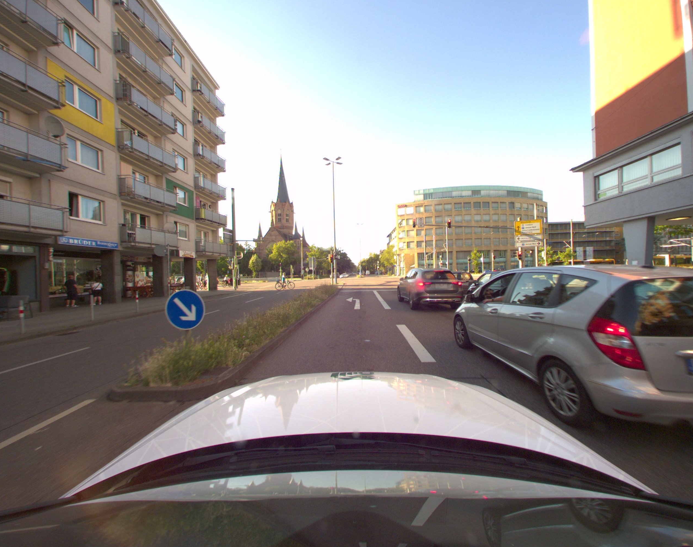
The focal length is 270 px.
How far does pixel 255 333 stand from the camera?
18.6 ft

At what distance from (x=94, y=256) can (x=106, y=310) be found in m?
7.30

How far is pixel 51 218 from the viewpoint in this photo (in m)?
11.4

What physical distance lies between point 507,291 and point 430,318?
475 centimetres

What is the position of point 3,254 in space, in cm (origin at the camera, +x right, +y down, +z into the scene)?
(-1390, -77, 1092)

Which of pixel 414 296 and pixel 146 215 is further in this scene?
pixel 146 215

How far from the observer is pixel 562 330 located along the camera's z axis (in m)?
2.65

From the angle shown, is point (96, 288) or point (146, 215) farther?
point (146, 215)

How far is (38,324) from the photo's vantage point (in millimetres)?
9422

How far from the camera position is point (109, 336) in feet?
24.5

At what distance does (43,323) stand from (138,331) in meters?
4.57

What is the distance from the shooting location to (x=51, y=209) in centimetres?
1234

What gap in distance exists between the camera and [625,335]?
2101 mm

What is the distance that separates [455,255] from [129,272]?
245ft

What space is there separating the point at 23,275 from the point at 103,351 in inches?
445

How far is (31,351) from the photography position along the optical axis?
6.23m

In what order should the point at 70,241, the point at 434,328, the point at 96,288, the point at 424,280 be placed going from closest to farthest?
the point at 434,328
the point at 424,280
the point at 70,241
the point at 96,288

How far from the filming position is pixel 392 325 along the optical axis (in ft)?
24.0

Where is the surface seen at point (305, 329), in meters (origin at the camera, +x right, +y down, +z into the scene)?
(-1.08, 1.47, 7.06)

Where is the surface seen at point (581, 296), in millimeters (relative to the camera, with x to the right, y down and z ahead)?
(2311, 226, 2576)

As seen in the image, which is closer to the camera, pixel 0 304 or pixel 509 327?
pixel 509 327

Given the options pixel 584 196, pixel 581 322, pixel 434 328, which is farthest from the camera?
pixel 584 196

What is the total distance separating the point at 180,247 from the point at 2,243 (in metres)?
10.6
